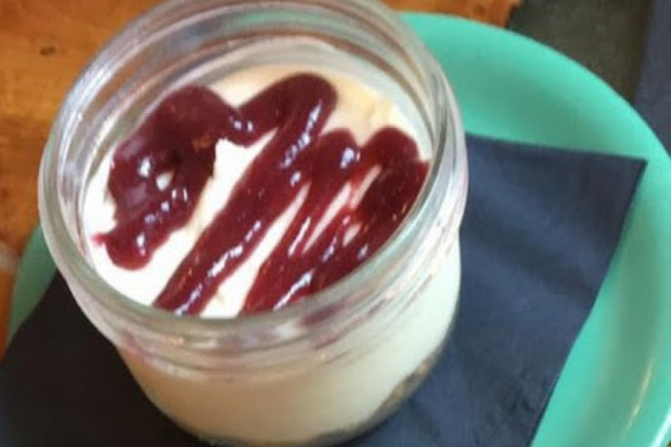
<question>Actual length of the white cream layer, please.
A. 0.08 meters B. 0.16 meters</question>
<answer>A</answer>
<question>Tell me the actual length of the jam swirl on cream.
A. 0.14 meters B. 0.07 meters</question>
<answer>B</answer>
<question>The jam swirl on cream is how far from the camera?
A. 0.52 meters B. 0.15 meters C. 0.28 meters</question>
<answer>A</answer>
